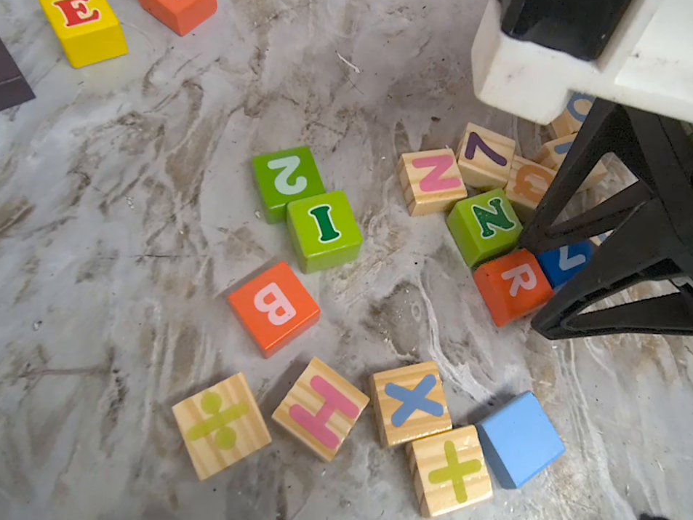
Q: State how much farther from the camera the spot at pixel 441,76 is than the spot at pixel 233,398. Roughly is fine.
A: 10 cm behind.
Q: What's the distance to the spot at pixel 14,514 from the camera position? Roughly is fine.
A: I'd say 19 cm.
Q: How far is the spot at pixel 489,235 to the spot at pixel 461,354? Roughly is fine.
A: approx 6 cm
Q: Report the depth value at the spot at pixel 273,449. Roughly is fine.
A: I'd say 21 cm.
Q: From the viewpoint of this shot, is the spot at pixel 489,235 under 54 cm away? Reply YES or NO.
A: YES
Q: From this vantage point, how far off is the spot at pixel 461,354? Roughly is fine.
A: Roughly 24 cm from the viewpoint.
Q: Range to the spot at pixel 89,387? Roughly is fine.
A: Depth: 21 cm.
